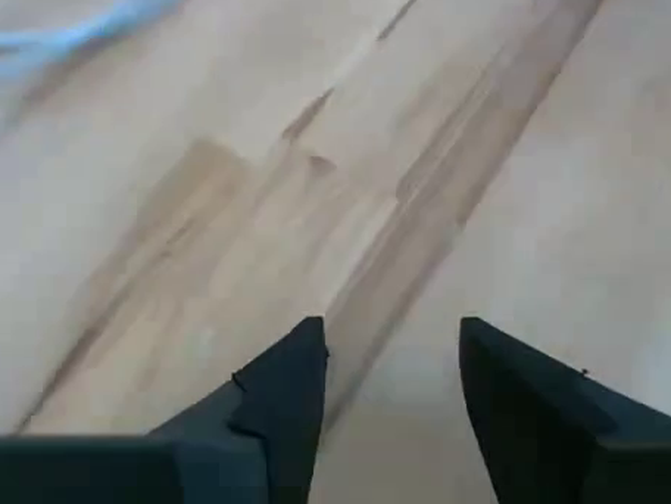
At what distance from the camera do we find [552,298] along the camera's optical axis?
0.12 meters

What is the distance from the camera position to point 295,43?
0.554 ft

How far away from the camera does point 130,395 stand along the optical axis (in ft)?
0.40

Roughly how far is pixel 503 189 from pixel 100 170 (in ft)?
0.41

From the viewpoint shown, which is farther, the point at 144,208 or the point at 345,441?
the point at 144,208

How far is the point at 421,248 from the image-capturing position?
0.13 m

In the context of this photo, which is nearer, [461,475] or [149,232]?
[461,475]

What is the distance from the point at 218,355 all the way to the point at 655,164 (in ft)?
0.45

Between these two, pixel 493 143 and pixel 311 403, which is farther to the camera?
pixel 493 143

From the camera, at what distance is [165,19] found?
7.02 inches

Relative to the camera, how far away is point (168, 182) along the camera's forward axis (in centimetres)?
14.9

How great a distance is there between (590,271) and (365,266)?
0.202 feet

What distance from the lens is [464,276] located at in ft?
0.42

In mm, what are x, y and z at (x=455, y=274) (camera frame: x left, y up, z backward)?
(-33, -6, -130)

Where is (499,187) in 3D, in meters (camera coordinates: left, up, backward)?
(-0.049, 0.019, -0.140)

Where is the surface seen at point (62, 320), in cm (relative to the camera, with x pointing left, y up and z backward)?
(7.5, -1.9, -13.2)

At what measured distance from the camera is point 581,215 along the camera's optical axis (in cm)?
13.4

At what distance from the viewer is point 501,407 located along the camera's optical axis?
0.264 feet

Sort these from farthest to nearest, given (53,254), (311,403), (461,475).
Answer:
(53,254) → (461,475) → (311,403)

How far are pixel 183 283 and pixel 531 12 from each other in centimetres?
14.9

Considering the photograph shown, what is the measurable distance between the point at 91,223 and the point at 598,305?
0.15 meters

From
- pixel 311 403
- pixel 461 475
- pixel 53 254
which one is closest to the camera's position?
pixel 311 403

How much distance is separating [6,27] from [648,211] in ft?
0.75
